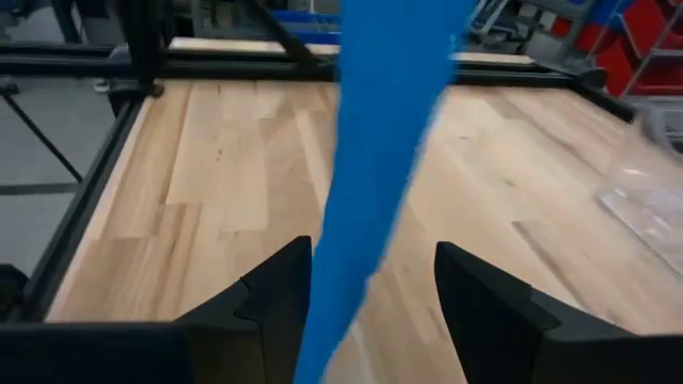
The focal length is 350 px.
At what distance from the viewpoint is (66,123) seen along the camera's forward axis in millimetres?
1780

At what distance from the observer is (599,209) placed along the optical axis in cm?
36.2

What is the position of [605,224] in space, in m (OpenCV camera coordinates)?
(0.263, 0.031, 0.344)

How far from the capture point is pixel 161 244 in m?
0.260

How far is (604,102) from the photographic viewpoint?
0.593 metres

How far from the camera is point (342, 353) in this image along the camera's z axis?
213mm

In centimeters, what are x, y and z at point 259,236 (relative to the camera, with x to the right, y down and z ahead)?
(-6.8, 3.5, 27.9)

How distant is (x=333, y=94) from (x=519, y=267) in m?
0.340

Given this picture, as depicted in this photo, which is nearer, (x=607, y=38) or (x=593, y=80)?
(x=593, y=80)

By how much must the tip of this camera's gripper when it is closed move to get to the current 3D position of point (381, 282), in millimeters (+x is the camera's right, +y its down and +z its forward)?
(17, 48, 149)

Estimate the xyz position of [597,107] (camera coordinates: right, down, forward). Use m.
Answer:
(0.435, -0.149, 0.589)

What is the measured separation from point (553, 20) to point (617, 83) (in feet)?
2.955

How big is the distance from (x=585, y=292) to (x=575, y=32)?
10.933ft

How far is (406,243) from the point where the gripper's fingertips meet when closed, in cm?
18.9

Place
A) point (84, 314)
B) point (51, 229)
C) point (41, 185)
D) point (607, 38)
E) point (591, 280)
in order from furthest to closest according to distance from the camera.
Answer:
point (607, 38)
point (41, 185)
point (51, 229)
point (591, 280)
point (84, 314)

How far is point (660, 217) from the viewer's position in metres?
0.363

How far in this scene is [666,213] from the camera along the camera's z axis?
369 mm

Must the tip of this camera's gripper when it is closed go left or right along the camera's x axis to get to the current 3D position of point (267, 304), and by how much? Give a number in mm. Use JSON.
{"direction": "left", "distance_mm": 25}

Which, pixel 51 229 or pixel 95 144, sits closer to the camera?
pixel 51 229

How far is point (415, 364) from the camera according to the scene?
0.213 metres

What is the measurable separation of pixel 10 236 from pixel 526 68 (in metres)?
1.666

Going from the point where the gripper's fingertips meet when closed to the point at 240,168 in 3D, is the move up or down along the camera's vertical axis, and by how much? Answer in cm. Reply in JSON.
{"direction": "up", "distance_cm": 4.4}

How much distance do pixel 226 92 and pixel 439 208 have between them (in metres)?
0.323

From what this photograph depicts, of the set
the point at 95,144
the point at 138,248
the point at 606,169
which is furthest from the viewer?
the point at 95,144

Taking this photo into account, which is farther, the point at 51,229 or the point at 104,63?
the point at 51,229

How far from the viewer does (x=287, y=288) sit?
0.245 feet

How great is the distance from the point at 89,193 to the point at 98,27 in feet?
7.319
